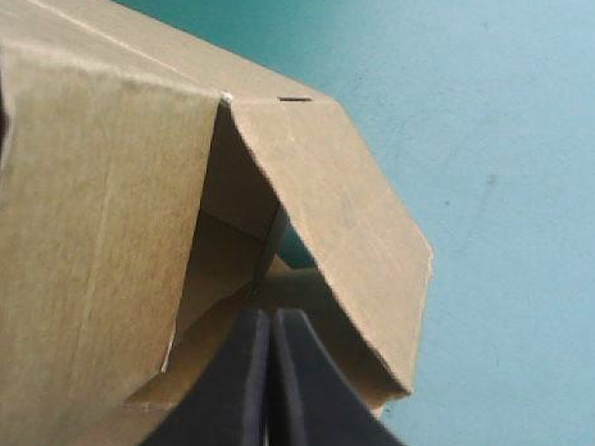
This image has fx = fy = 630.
* **camera range to pixel <528, 283>:** 40cm
* **dist pixel <548, 441> to pixel <525, 223>:** 13cm
* **pixel <587, 55> observed depth:** 50cm
* **nearer item, pixel <525, 223> vs pixel <548, 441>:** pixel <548, 441>
